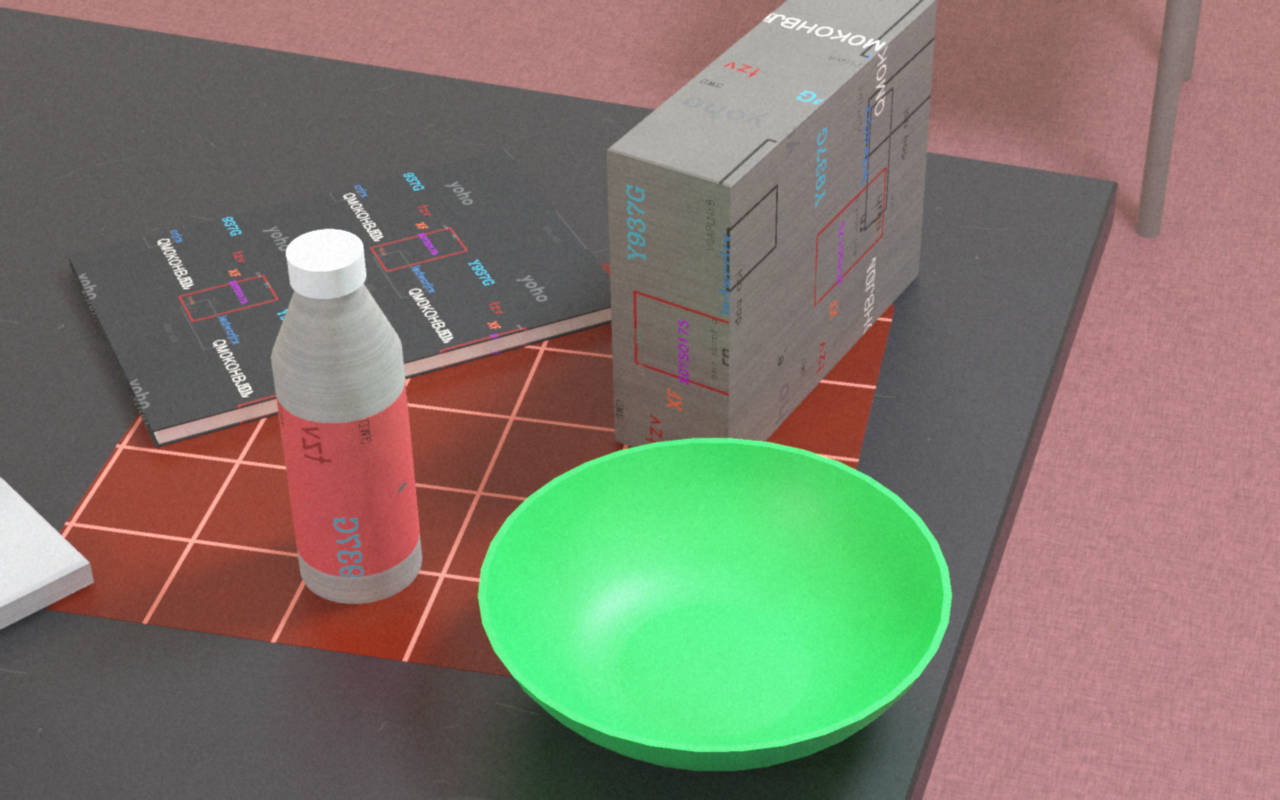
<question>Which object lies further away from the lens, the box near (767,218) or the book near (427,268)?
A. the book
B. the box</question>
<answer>A</answer>
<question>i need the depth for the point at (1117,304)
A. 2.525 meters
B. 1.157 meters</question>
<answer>A</answer>
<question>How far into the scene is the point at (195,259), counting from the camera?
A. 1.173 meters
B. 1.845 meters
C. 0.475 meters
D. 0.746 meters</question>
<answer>A</answer>
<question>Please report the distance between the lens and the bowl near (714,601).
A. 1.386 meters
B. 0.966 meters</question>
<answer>B</answer>
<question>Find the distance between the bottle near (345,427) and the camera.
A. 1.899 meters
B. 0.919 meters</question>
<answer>B</answer>
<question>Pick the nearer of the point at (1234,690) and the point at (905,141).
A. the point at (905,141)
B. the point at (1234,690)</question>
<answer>A</answer>
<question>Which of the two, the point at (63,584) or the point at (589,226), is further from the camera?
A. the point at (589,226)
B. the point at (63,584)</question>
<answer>A</answer>
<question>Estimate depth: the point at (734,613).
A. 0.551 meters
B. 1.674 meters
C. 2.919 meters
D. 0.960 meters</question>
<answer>D</answer>
